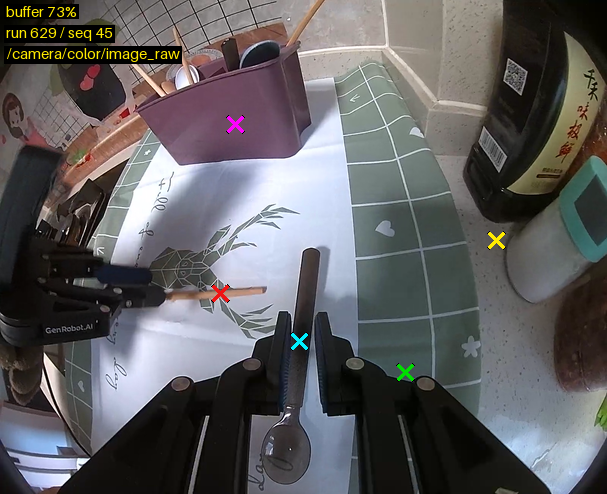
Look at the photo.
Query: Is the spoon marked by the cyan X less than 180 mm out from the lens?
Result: Yep
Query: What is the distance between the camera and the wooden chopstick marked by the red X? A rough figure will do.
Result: ~178 mm
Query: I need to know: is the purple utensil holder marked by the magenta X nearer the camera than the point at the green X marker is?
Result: Nope
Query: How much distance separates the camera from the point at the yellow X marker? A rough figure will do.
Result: ~146 mm
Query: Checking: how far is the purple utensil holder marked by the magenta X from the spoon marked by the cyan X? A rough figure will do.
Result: ~199 mm
